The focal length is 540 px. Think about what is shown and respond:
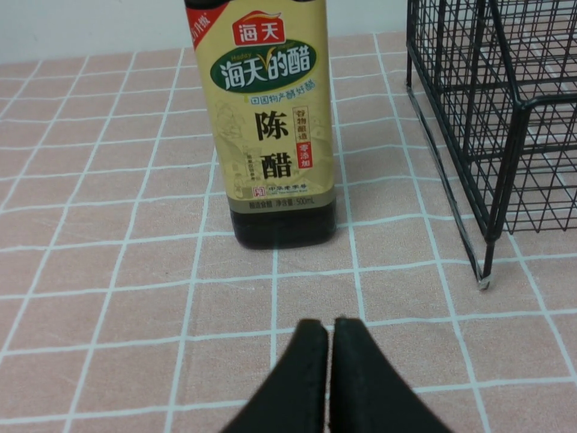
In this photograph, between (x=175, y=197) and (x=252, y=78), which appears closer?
(x=252, y=78)

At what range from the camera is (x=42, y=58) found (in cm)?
58.6

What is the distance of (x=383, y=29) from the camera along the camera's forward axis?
56.6 cm

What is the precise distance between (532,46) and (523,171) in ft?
0.67

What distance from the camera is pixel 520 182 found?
353 mm

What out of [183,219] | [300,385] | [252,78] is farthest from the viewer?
[183,219]

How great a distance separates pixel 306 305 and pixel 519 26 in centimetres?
39.7

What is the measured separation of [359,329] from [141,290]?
8.90 inches

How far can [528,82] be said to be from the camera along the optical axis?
0.44 m

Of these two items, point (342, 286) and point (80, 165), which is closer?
point (342, 286)

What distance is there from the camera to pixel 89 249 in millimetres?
344

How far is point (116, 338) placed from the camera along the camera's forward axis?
286 millimetres

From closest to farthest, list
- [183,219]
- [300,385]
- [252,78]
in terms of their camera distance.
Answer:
1. [300,385]
2. [252,78]
3. [183,219]

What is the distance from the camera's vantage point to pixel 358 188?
366 millimetres

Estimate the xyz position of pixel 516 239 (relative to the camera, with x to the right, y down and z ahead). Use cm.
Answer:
(13.5, 1.4, 31.6)

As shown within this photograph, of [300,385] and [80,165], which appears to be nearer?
[300,385]

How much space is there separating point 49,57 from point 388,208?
426 mm

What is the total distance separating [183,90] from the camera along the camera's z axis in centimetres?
50.5

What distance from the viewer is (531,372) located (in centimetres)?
24.9

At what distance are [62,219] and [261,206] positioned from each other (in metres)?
0.15

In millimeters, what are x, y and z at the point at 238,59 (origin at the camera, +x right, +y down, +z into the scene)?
(-22, -69, 242)

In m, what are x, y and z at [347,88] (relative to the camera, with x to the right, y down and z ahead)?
(0.052, -0.113, 0.479)

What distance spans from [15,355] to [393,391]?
25.6 cm
